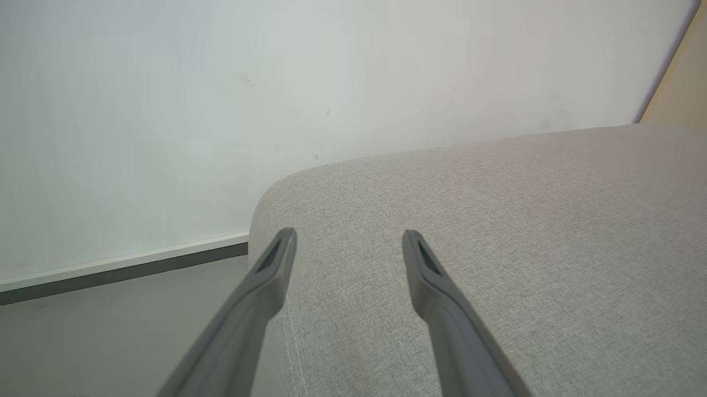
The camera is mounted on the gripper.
[request] Depth-wise, which is further back, pixel x=368, y=301 or pixel x=389, y=135?
[reply] pixel x=389, y=135
[request] Which is nearest the camera out of pixel x=129, y=218 and pixel x=78, y=139?
[reply] pixel x=78, y=139
[request] Is pixel x=195, y=182 at a shallower depth than pixel x=623, y=137?
[reply] no
